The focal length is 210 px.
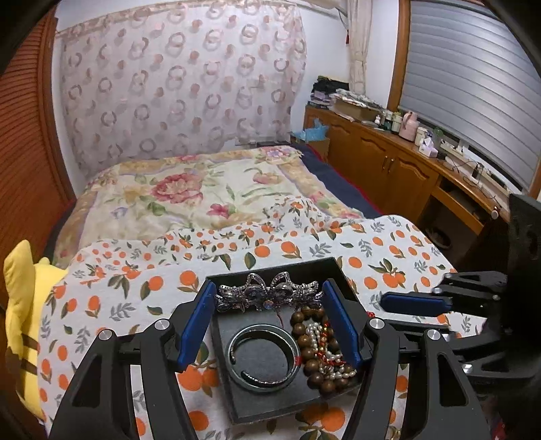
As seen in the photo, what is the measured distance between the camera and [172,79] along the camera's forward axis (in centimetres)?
126.5

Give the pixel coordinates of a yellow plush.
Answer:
[24, 305]

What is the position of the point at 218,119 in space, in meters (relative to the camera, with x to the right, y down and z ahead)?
(-0.482, -1.028, 1.690)

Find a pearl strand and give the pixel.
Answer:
[332,358]

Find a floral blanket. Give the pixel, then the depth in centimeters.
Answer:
(189, 193), 88.1 centimeters

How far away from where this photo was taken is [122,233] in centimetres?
63.4

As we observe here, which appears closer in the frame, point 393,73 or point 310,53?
point 393,73

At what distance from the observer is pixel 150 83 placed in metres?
1.194

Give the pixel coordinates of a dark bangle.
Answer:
(262, 359)

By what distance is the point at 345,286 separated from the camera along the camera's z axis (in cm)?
18.5

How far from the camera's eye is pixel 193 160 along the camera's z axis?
1125 mm

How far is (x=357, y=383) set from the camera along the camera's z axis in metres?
0.150

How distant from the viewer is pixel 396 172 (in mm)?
1221

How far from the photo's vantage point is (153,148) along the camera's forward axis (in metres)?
1.585

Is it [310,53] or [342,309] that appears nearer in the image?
[342,309]

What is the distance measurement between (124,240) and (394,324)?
24.13 inches

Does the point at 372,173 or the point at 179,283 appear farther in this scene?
the point at 372,173

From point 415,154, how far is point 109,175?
184.6cm

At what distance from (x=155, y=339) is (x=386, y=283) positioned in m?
0.285

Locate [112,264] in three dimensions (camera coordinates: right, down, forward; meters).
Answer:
(-0.401, 0.087, 0.412)

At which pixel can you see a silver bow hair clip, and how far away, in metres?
[269,296], 0.127 metres

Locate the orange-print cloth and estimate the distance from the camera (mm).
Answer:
(389, 257), 293 mm

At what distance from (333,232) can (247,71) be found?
185.8 centimetres
